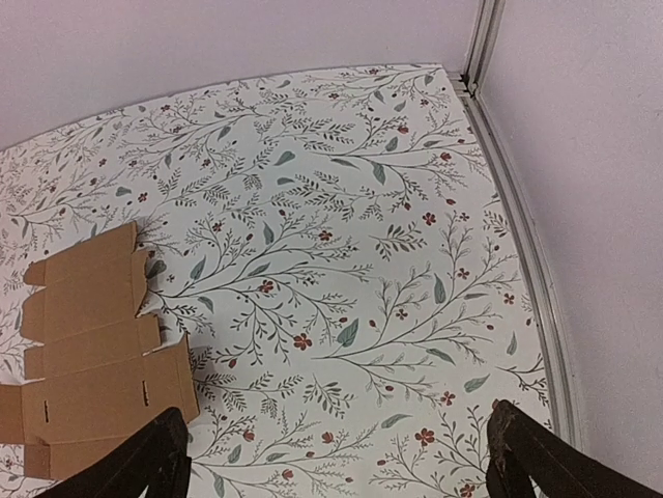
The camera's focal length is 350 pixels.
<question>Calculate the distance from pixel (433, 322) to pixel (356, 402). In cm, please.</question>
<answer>11.7 centimetres</answer>
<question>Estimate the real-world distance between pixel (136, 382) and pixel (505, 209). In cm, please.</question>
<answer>50.4 centimetres</answer>
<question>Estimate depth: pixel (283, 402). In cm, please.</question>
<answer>33.7 centimetres</answer>
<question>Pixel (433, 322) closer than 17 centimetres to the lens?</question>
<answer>No</answer>
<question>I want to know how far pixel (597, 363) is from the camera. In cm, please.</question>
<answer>29.7 centimetres</answer>
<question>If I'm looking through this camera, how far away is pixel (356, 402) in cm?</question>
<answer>33.3 centimetres</answer>
